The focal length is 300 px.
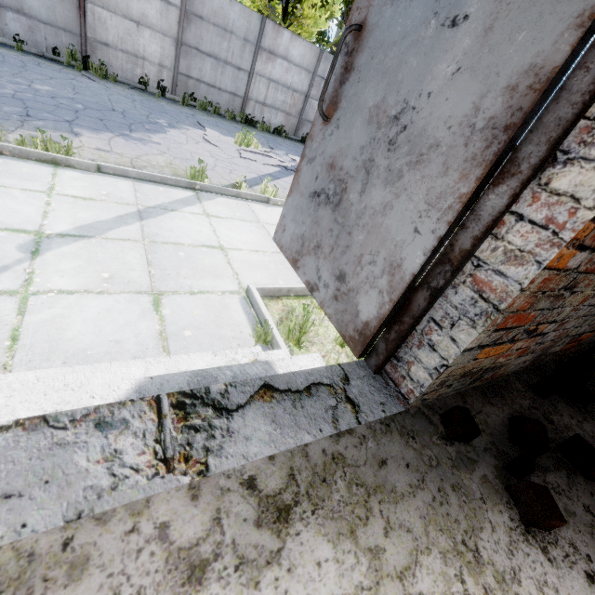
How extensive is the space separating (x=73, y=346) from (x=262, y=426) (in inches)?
81.3

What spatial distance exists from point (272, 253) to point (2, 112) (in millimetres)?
5471

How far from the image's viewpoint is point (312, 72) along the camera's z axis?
13.6 metres

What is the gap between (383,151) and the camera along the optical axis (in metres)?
1.36

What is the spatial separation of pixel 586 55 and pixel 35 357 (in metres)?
3.20

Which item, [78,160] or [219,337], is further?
[78,160]

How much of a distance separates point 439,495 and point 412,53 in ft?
5.68

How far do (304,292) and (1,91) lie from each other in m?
7.55

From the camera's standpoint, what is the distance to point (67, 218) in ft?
11.6

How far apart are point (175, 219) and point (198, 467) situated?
420 centimetres

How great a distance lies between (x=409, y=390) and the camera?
1.33 meters

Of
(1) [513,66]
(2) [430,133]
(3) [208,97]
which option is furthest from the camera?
(3) [208,97]

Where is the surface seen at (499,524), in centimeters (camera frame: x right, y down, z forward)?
(73, 82, 108)

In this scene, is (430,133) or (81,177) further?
(81,177)

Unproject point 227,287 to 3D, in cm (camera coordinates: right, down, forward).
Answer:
(-85, -12, 359)

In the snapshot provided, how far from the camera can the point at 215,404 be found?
1048 mm

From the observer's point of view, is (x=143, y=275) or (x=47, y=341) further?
(x=143, y=275)

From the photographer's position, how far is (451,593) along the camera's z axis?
853 millimetres

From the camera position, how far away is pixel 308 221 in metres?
1.86

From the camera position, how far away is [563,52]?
825 mm

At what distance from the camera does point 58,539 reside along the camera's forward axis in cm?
67

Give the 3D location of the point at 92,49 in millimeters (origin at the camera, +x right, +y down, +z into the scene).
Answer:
(-7052, -8523, 10234)

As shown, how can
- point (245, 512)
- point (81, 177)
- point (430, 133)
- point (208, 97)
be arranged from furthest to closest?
point (208, 97) > point (81, 177) > point (430, 133) > point (245, 512)
